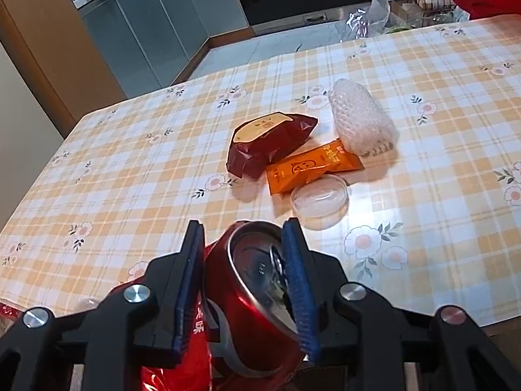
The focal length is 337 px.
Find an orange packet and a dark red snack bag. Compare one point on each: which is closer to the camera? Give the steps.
Orange packet: at (311, 172), depth: about 39.1 cm
Dark red snack bag: at (270, 142), depth: about 44.5 cm
Compare the depths: 39.1 < 44.5
Closer to the camera: orange packet
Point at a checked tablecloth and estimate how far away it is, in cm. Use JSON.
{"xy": [488, 137], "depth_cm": 34.5}
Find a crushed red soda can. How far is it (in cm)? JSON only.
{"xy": [248, 317], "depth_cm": 9.1}
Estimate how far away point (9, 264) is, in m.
0.504
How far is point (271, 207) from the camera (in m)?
0.402
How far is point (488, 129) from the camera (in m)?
0.354
